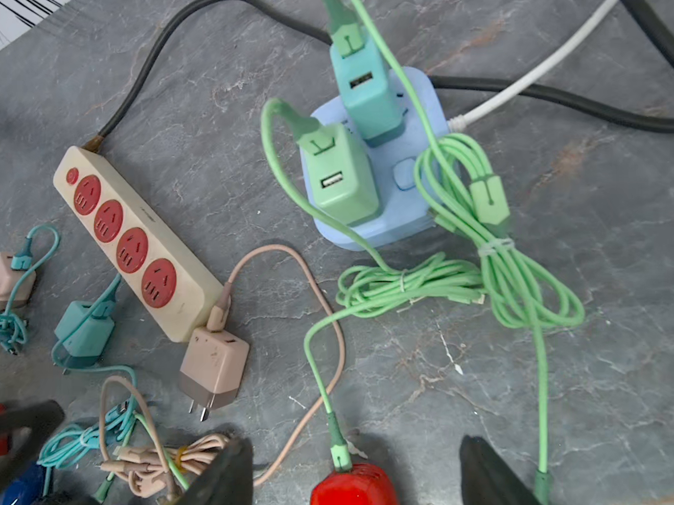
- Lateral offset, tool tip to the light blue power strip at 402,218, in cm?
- 2.7 cm to the right or so.
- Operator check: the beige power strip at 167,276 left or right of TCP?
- Left, as far as I can tell.
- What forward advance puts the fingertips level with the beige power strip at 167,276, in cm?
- 17.3 cm.
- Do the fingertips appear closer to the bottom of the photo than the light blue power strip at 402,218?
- Yes.
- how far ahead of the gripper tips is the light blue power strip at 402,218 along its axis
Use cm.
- Around 13.3 cm forward.
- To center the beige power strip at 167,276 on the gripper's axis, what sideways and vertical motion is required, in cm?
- Shift 15.0 cm to the left and 4.5 cm down.
